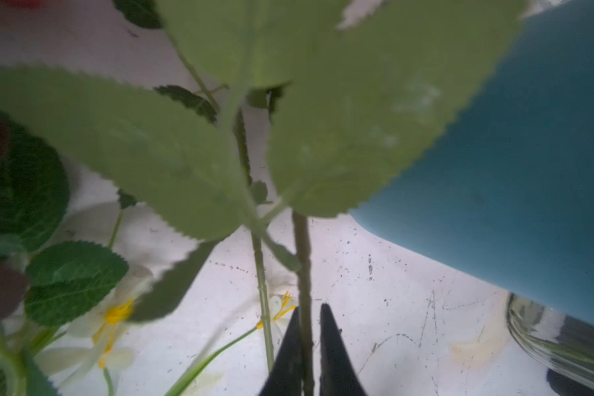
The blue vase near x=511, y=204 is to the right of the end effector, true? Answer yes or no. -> Yes.
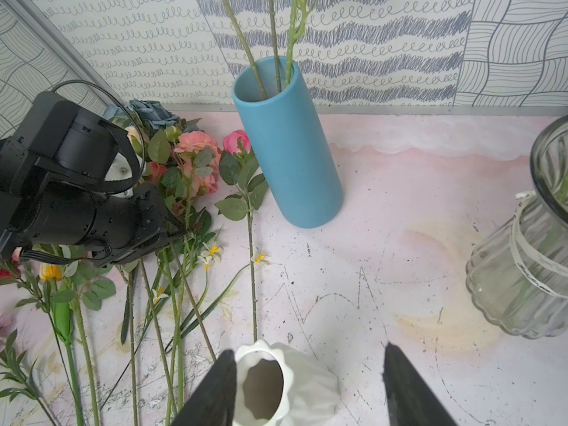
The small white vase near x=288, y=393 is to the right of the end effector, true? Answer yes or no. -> No.
